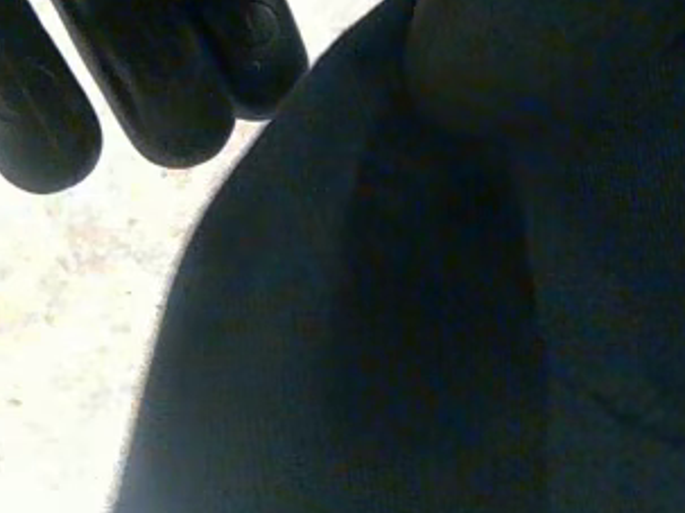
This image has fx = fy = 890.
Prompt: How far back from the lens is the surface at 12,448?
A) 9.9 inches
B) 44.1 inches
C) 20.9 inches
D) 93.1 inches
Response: C) 20.9 inches

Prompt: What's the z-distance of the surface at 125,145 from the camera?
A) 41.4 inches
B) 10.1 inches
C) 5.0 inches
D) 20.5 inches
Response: D) 20.5 inches

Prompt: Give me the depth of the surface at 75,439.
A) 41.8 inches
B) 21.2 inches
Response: B) 21.2 inches

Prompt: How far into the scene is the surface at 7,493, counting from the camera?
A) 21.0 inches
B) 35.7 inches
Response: A) 21.0 inches

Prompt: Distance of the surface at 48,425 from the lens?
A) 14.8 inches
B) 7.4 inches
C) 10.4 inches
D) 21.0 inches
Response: D) 21.0 inches

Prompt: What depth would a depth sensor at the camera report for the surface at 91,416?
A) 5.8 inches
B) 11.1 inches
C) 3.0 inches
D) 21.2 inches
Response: D) 21.2 inches

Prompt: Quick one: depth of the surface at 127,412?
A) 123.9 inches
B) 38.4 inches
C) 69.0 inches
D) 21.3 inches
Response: D) 21.3 inches

